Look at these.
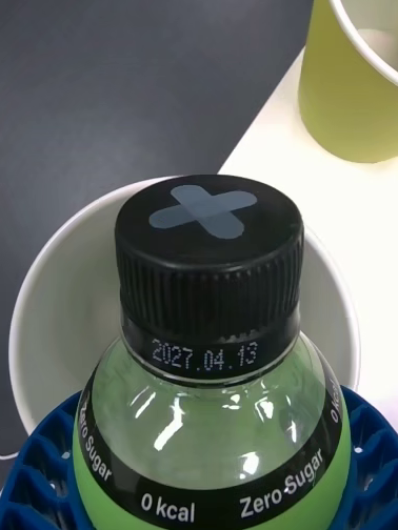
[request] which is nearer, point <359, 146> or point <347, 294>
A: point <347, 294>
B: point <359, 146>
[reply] A
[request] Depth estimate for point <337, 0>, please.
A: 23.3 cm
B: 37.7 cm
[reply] A
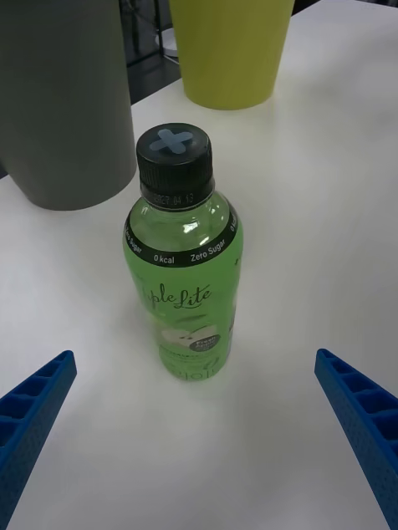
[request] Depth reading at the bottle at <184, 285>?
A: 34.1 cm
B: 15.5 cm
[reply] B
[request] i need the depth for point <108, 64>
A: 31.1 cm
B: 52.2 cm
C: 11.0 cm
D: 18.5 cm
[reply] A
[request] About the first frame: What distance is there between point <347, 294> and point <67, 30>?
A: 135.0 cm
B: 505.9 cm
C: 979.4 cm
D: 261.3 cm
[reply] A
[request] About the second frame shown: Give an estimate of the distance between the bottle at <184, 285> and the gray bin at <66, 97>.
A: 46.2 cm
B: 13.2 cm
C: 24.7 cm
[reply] C
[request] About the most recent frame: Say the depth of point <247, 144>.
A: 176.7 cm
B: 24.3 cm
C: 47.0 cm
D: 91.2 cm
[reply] C
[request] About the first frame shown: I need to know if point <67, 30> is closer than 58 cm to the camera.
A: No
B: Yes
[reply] A
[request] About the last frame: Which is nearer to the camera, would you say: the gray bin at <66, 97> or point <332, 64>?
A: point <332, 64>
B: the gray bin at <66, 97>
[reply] B
